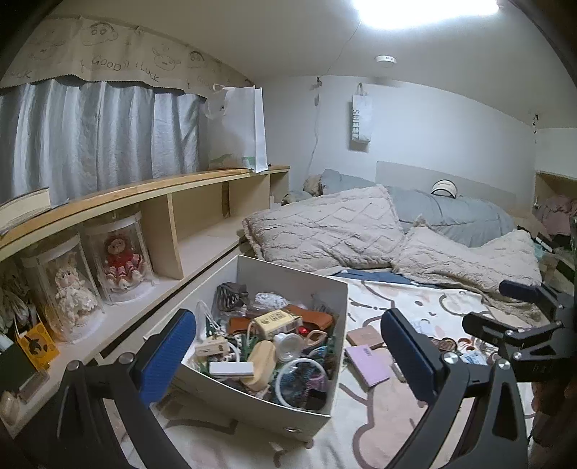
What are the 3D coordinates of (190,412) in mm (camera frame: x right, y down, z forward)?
(-146, 254, 248)

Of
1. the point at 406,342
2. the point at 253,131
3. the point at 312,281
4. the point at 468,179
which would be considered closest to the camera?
the point at 406,342

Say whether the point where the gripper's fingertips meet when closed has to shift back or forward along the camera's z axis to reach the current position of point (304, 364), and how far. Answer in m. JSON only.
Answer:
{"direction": "forward", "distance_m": 0.159}

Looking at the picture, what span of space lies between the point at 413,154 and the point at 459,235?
0.584 meters

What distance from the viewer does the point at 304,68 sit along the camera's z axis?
3.321 feet

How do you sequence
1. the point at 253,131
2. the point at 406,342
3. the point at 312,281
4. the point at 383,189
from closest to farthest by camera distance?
the point at 406,342 < the point at 312,281 < the point at 253,131 < the point at 383,189

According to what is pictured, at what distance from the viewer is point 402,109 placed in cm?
103.2

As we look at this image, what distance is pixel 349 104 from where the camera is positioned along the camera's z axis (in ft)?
3.695

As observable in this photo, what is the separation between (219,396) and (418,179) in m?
1.433

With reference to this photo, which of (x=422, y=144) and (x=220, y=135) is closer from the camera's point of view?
(x=220, y=135)

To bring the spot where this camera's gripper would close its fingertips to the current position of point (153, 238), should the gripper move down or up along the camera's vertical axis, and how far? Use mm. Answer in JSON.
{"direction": "up", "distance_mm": 62}

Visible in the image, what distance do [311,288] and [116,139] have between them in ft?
2.601

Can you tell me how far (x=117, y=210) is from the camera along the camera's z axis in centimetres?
41.4

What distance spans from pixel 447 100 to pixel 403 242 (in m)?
1.073

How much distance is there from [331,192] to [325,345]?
2.474ft

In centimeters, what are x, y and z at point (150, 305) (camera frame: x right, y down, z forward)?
(-33.9, 14.3, 46.7)

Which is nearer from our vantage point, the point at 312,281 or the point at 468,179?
the point at 312,281

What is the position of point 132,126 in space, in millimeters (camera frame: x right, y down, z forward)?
(-553, -436, 567)

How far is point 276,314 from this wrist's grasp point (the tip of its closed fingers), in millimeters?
284

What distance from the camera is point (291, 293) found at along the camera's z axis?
0.500m

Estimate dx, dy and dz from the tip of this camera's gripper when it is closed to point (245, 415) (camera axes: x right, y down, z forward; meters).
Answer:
(-0.055, 0.191, 0.103)

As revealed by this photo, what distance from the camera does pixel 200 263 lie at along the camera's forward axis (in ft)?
2.243

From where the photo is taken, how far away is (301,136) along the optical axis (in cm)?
129.9

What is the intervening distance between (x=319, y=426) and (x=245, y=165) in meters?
0.894

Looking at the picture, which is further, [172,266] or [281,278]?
[172,266]

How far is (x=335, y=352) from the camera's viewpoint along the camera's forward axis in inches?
13.34

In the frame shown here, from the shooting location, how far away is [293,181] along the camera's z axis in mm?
1432
